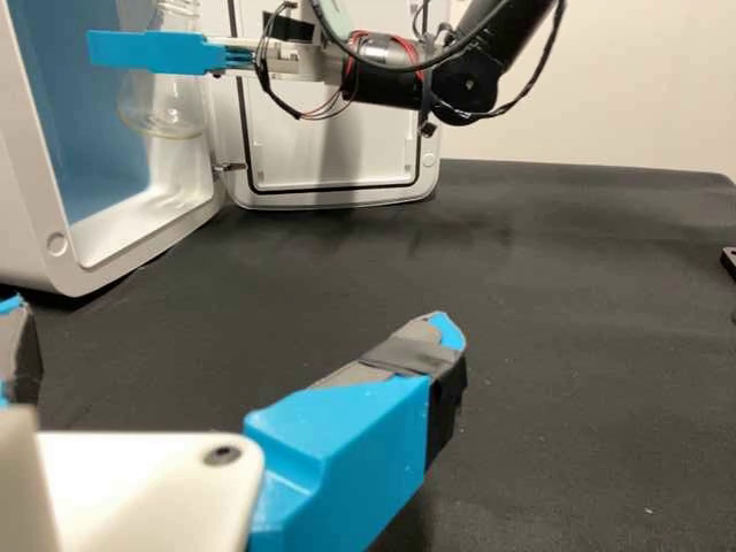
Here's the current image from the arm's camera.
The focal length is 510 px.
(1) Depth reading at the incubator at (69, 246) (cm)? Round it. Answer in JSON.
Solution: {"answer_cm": 41}
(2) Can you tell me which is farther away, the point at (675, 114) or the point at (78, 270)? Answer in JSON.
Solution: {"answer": "point at (675, 114)"}
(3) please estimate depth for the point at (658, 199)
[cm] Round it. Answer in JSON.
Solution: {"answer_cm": 66}
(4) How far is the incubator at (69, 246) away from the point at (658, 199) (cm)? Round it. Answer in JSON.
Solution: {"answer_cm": 66}
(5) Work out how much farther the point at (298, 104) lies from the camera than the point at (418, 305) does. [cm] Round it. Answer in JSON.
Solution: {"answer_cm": 16}
